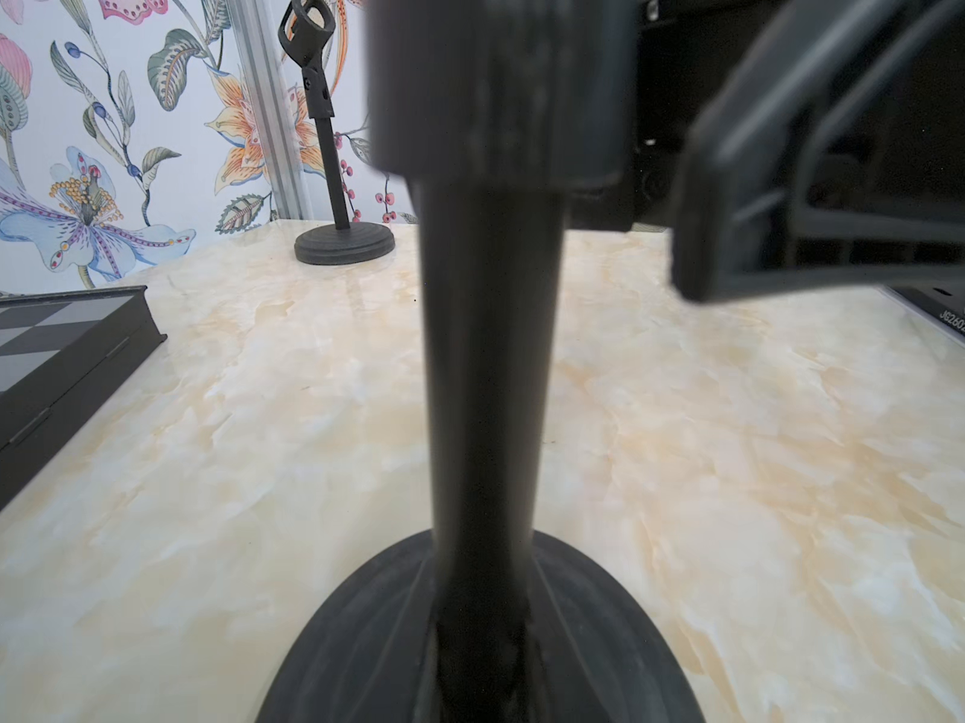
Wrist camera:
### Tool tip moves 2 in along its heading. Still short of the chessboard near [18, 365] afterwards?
Yep.

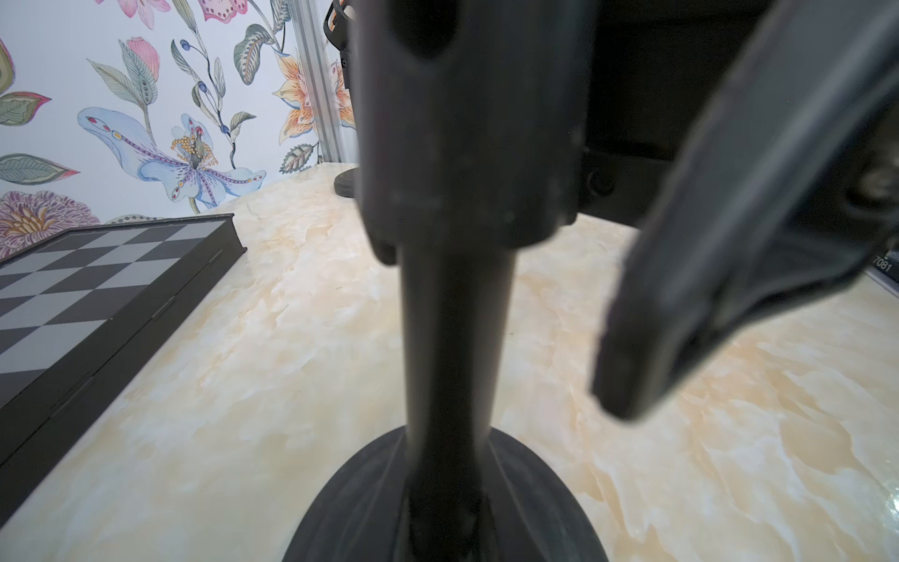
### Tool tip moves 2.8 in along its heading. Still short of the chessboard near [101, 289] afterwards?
Yep.

